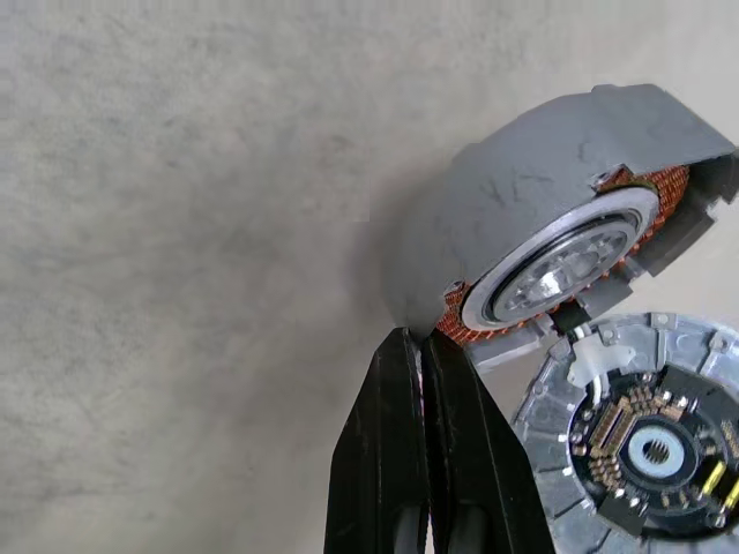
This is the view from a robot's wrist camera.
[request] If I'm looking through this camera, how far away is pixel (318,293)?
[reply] About 14.7cm.
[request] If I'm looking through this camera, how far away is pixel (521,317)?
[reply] About 12.0cm.
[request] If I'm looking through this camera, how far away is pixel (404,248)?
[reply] About 9.5cm.
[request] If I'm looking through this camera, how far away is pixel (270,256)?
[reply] About 13.5cm.
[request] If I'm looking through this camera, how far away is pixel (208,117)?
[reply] About 11.0cm.
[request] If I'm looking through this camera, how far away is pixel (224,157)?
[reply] About 11.6cm.
